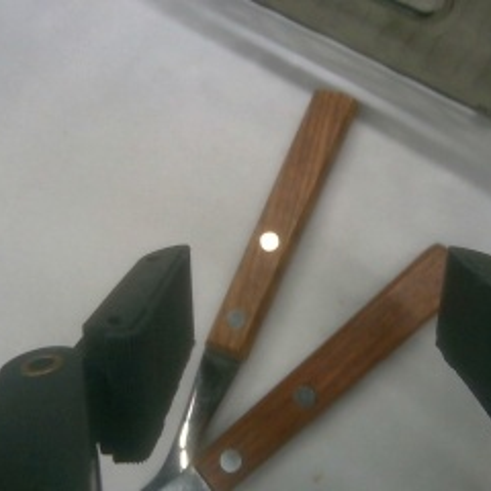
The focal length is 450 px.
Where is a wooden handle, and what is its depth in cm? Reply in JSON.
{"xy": [395, 314], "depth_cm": 13.1}
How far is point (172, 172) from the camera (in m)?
0.169
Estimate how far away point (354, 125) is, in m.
0.163
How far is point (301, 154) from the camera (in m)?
0.151
